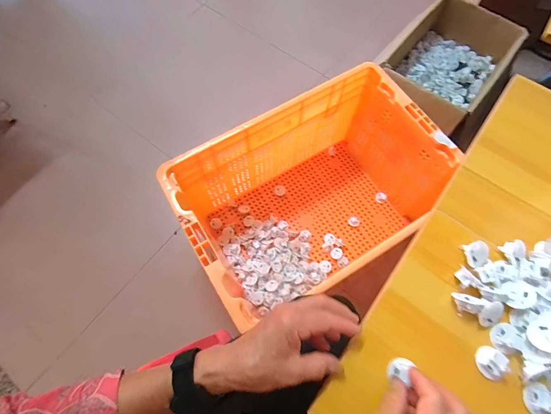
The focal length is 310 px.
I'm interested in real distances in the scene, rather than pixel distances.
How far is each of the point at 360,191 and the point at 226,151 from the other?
0.456 m

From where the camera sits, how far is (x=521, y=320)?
0.354 m

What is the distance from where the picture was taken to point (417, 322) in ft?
1.213

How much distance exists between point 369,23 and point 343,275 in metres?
1.196

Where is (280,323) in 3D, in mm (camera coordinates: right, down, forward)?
(5, 116, 308)

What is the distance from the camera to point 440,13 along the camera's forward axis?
1.156 metres

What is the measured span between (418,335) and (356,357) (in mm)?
81

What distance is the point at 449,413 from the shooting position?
277 mm

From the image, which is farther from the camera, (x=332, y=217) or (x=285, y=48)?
(x=285, y=48)

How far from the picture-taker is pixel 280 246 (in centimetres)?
87.8

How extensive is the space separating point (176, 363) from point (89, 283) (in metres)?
1.327

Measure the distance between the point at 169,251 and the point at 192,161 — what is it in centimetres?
37.8

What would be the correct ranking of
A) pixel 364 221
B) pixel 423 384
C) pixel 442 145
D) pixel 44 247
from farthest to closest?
1. pixel 44 247
2. pixel 364 221
3. pixel 442 145
4. pixel 423 384

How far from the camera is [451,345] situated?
0.365 m

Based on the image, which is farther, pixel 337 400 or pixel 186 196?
pixel 186 196

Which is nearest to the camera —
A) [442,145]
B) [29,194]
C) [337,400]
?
[337,400]

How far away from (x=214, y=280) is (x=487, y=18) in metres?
1.297

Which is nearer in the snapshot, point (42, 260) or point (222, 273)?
point (222, 273)

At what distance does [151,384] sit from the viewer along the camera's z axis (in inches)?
11.73

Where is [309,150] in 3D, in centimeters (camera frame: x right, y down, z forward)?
(10.7, -17.6, 97.9)

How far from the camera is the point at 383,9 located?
133.9 cm

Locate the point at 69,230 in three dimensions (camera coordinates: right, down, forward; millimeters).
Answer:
(-855, 99, 1290)

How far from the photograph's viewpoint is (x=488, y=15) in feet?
3.597
